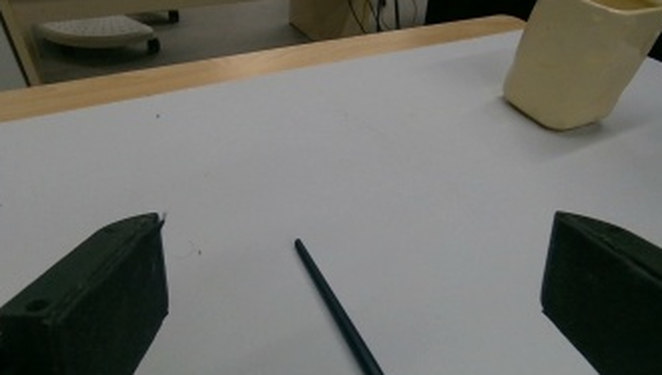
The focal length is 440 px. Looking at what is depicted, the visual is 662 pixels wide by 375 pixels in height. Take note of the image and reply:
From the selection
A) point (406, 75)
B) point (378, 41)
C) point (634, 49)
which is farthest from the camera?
point (378, 41)

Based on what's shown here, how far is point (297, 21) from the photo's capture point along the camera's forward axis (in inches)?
82.86

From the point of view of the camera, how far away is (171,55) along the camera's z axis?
1780mm

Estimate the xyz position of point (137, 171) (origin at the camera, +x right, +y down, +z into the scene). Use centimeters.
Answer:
(-14.1, -1.2, 31.1)

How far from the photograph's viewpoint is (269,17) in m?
2.197

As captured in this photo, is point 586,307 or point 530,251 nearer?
point 586,307

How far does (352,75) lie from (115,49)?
1.674m

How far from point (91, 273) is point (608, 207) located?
0.362 m

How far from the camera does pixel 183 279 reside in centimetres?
24.3

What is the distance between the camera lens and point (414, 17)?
6.316 feet

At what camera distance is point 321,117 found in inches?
15.39

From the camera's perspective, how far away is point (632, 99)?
1.578 ft

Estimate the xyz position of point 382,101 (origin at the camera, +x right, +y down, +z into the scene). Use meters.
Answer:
(0.048, -0.082, 0.425)

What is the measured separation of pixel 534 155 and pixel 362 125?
148 mm

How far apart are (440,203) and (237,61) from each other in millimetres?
302

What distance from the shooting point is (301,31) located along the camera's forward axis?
6.858 feet

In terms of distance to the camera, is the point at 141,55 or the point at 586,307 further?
the point at 141,55

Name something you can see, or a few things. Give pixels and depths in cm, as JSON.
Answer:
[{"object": "cup", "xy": [582, 51], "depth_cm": 36.1}, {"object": "brush", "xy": [356, 343], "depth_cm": 22.0}]
